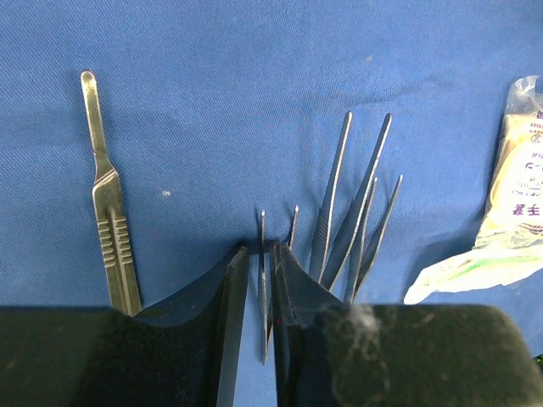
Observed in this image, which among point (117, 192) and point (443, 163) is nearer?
point (117, 192)

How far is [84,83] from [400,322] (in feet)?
0.340

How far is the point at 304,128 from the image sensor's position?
0.444 ft

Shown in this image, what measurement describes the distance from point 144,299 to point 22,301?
0.040 m

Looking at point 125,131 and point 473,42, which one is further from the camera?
point 473,42

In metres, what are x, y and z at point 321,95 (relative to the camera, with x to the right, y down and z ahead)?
(0.019, -0.045, 0.133)

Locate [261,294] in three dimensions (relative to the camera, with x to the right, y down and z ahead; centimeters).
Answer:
(-0.6, 4.2, 16.0)

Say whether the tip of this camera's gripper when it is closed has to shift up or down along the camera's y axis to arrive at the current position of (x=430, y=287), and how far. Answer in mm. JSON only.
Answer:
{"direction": "down", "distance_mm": 36}

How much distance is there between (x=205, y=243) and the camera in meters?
0.135

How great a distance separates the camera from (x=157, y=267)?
0.129 meters

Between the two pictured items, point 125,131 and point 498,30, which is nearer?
point 125,131

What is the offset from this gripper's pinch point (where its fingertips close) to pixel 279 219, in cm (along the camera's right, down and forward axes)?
(0.9, -1.4, -0.2)

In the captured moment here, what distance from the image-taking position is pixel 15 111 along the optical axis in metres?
0.092

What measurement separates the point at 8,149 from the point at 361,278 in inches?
6.56

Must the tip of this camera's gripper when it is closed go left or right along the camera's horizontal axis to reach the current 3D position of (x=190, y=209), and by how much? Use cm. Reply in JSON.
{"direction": "left", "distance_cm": 2.5}

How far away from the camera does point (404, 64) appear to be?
146mm

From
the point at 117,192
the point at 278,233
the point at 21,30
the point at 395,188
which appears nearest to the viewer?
the point at 21,30

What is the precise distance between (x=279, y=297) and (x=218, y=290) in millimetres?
16

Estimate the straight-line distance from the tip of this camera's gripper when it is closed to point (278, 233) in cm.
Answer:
1.1

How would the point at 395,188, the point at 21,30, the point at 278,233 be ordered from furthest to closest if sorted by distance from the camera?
the point at 395,188
the point at 278,233
the point at 21,30

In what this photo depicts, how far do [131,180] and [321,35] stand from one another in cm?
8.7

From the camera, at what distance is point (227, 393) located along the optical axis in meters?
0.095

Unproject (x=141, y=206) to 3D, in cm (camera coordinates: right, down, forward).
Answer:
(-4.7, -0.1, 11.7)

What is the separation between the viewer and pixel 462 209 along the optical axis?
0.660 feet

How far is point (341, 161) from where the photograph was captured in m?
0.150

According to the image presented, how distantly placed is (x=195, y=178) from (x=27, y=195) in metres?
0.052

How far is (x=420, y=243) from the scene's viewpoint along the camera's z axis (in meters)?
0.201
